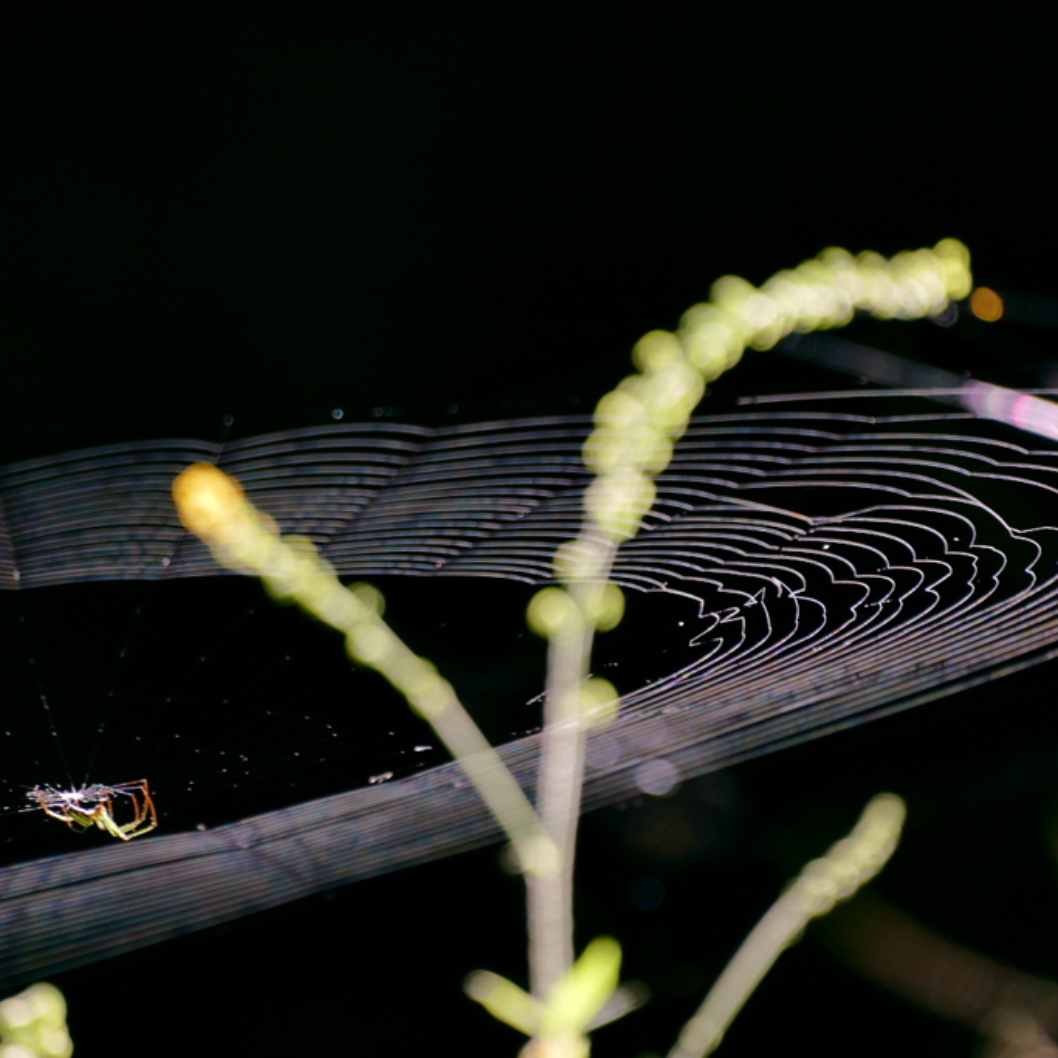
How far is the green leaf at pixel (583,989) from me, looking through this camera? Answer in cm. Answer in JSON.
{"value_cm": 7.7}
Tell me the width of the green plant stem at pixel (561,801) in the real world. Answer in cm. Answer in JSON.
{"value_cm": 0.3}
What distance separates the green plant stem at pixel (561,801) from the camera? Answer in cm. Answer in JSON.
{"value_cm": 9.2}
